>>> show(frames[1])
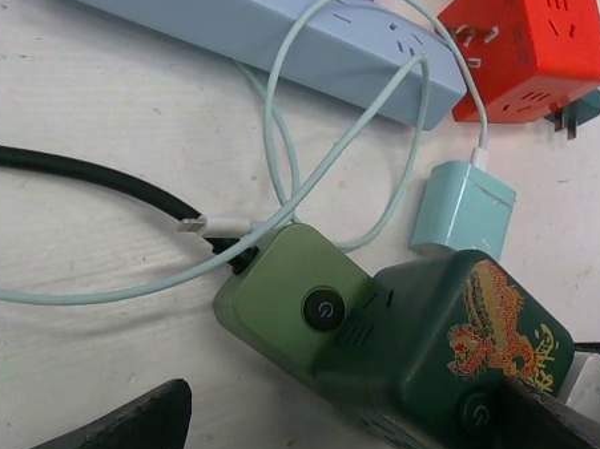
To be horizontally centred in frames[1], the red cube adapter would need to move left.
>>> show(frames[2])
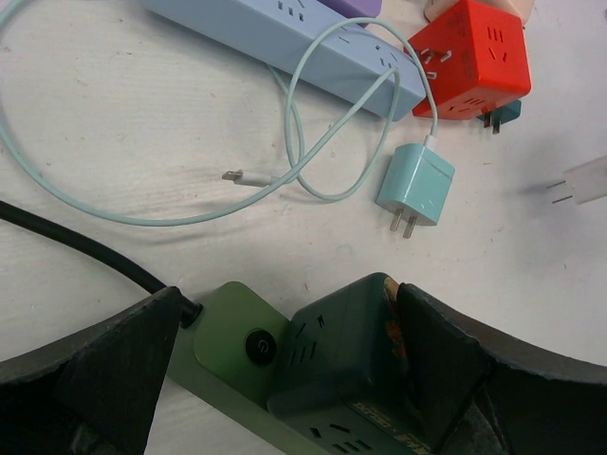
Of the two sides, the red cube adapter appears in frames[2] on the right.
